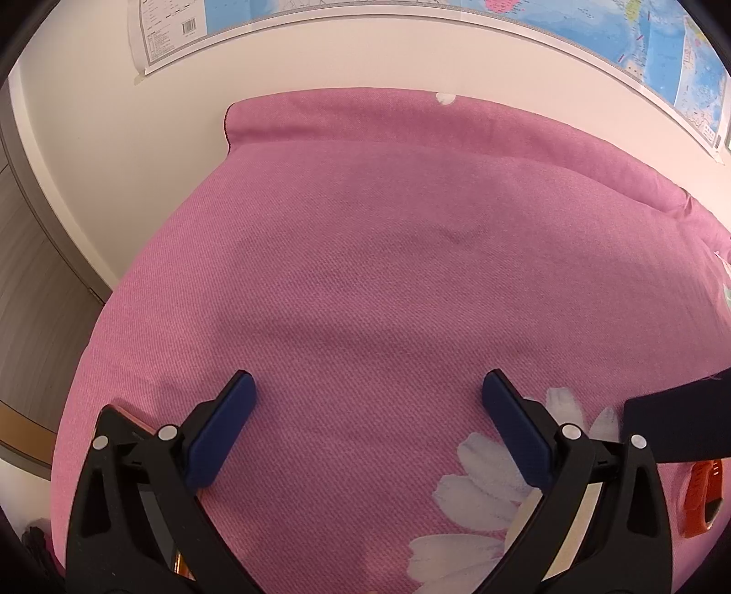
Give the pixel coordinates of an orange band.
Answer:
(701, 493)

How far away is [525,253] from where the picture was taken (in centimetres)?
15.9

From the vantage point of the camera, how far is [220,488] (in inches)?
3.31

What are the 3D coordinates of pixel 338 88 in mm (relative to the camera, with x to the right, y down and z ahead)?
(-34, -240, 262)

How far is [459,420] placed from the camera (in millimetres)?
104

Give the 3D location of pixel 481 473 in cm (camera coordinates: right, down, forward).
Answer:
(4.6, 7.2, 9.0)

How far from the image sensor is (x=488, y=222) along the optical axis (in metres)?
0.175

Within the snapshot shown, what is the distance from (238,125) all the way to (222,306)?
27.6 cm

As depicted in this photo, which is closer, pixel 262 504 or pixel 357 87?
pixel 262 504

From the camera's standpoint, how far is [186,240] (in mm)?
171

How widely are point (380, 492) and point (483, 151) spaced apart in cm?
32.4

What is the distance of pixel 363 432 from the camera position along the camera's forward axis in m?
0.102

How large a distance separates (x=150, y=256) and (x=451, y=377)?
21.7cm

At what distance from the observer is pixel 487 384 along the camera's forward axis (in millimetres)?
103

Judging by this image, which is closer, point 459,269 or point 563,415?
point 563,415

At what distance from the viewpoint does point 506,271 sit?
15.0 centimetres

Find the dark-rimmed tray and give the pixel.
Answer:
[680, 425]

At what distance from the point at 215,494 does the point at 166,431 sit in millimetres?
47

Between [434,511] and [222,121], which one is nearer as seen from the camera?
[434,511]
